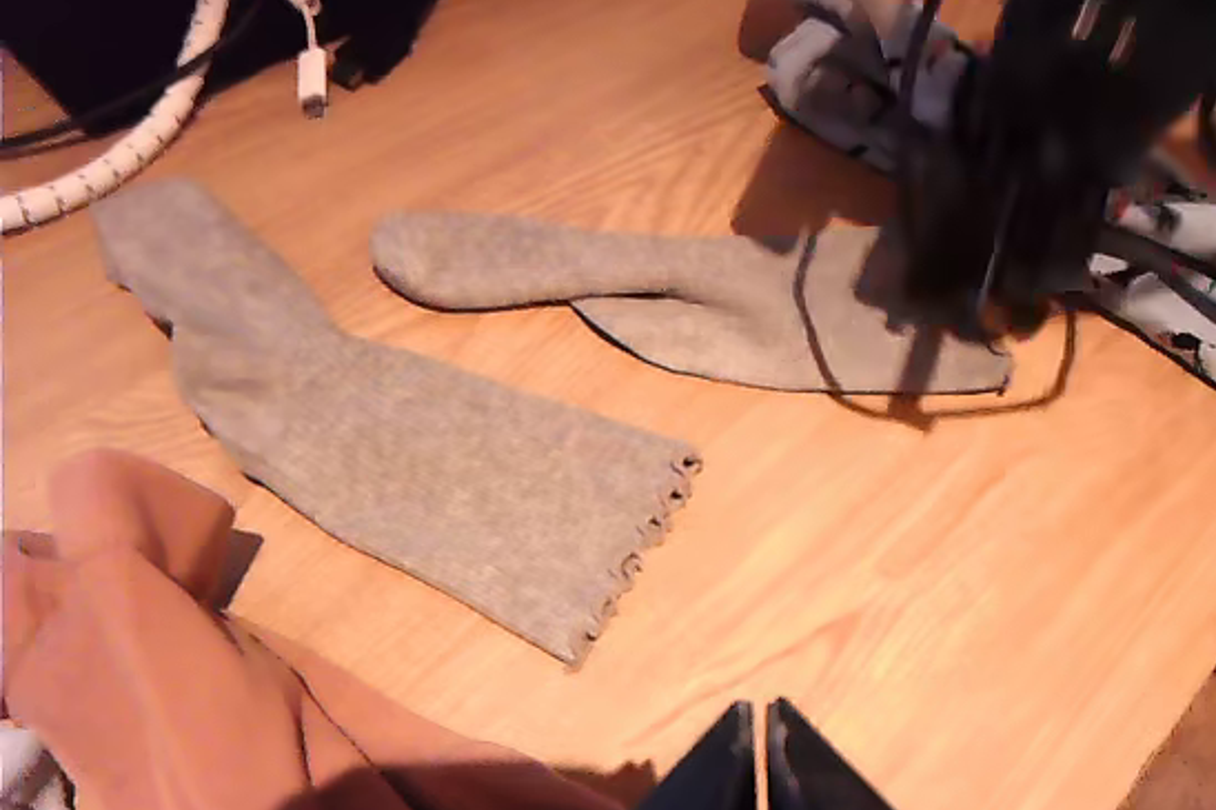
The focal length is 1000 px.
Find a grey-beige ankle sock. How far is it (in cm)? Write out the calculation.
Location: (815, 318)
Edges: (405, 293), (937, 313)
Span in the image = √((937 - 405)² + (313 - 293)²) = 532 px
Actual span ≈ 20.1 cm
Depth = focal length × actual span / span in the image = 1000 × 20.1 / 532 = 37.8 cm
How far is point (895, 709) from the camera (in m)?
0.31
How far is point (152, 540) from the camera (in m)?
0.25
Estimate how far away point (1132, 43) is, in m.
0.27
